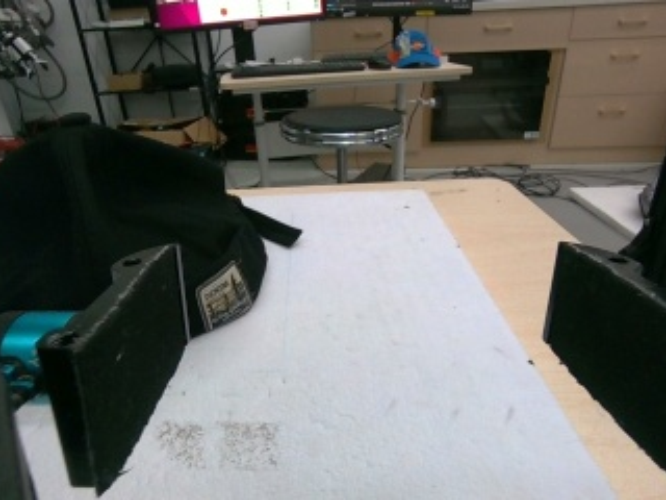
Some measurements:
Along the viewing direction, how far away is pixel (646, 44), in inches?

I'd say 93.4 inches.

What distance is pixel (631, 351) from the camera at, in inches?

I'd estimate 3.1 inches.

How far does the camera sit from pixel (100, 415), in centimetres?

Estimated at 6.6 centimetres.

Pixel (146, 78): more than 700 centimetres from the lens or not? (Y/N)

N

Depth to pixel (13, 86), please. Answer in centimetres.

282.3 centimetres, roughly.

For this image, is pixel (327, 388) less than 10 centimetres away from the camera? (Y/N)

N

